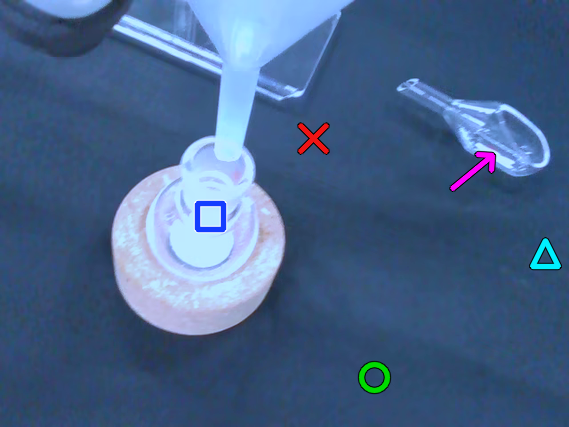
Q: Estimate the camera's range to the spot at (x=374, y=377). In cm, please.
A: Roughly 26.5 centimetres.
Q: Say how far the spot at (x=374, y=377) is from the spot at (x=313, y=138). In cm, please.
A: Roughly 14.8 centimetres.
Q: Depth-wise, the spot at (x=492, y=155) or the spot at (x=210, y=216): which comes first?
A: The spot at (x=210, y=216).
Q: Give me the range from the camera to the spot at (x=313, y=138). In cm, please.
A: Roughly 33.7 centimetres.
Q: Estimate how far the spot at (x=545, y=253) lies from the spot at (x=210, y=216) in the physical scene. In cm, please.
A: Roughly 22.1 centimetres.
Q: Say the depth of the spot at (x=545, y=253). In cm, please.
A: Roughly 33.2 centimetres.
